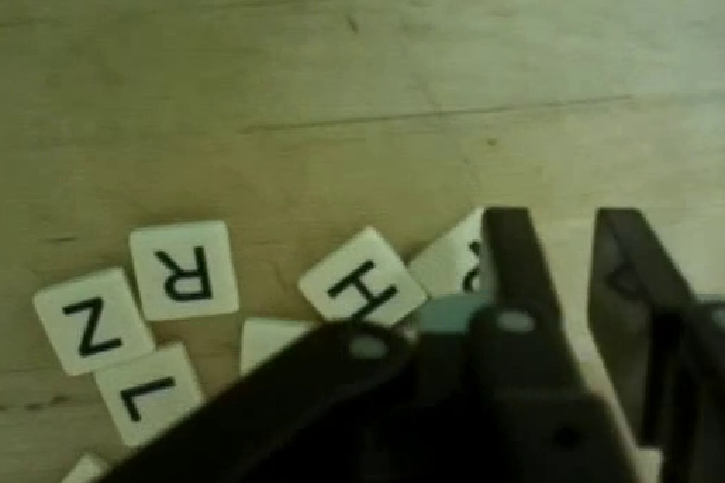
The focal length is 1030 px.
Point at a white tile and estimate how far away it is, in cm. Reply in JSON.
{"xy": [100, 334], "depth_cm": 20.3}
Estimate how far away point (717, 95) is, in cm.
19.3
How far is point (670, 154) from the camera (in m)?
0.196
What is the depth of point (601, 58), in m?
0.190
